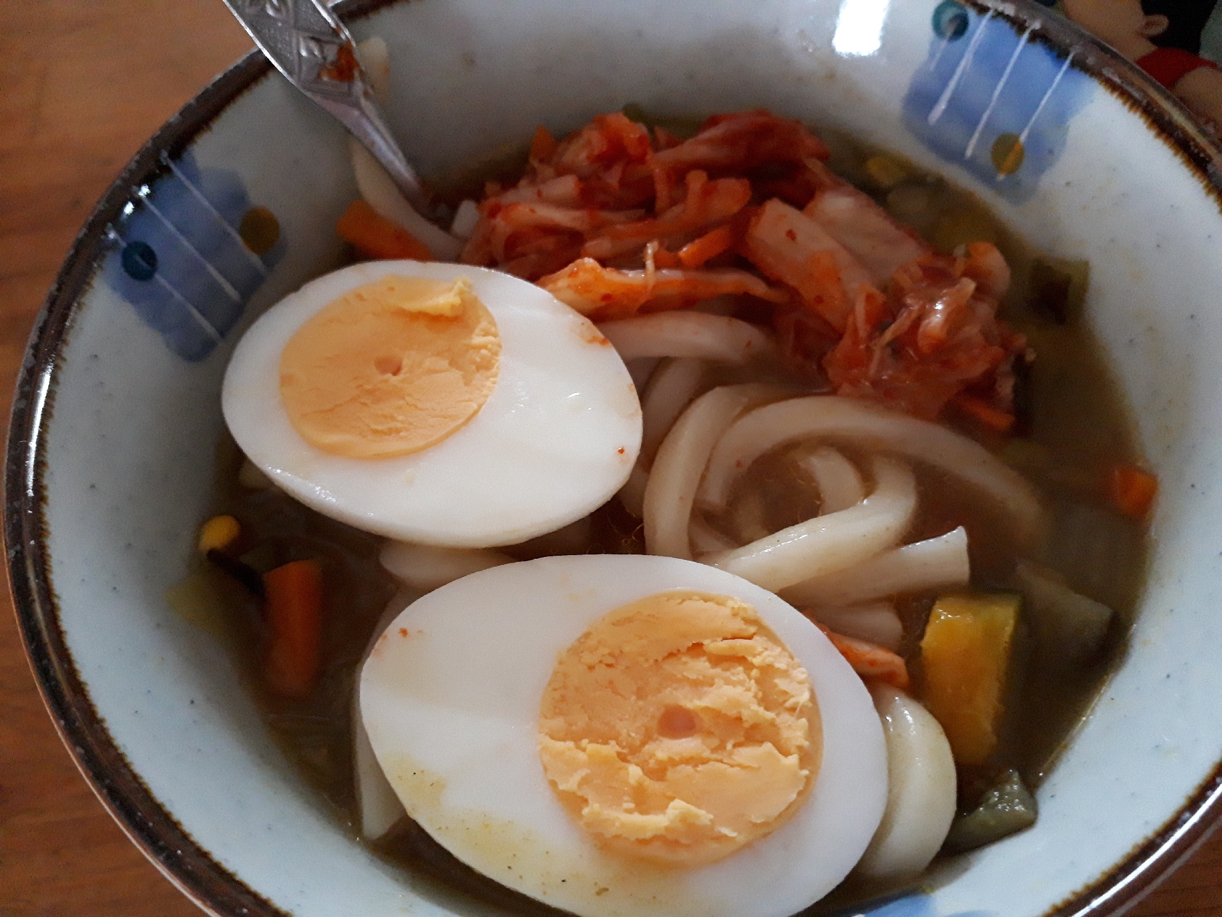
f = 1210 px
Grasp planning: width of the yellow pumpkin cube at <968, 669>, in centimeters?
About 1.0 centimeters.
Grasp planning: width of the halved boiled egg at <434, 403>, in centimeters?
About 3.5 centimeters.
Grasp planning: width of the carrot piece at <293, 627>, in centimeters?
About 0.7 centimeters.
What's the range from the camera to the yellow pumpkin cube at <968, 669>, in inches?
About 6.0 inches.
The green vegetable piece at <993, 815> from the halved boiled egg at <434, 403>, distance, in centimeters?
About 8.5 centimeters.
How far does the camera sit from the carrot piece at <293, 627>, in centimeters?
About 16.1 centimeters.
